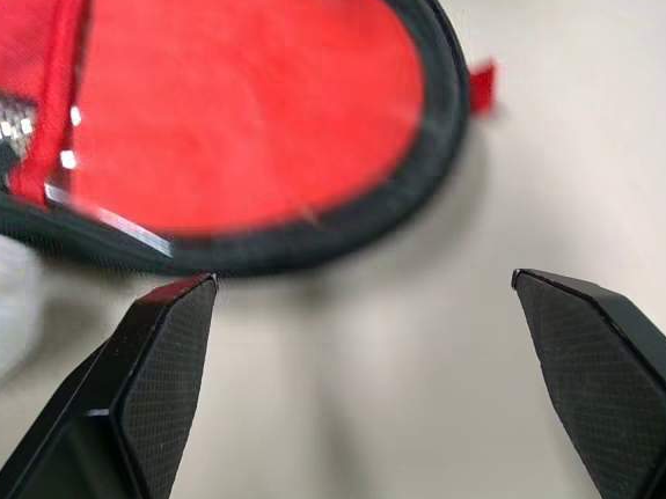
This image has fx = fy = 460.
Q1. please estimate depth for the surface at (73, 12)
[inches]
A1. 7.0 inches

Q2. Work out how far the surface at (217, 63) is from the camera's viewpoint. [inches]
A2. 7.3 inches

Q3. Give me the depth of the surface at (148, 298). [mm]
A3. 80 millimetres

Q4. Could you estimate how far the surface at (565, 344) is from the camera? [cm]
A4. 8.6 centimetres

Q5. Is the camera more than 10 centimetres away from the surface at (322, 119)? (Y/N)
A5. Y

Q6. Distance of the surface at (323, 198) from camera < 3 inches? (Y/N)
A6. N

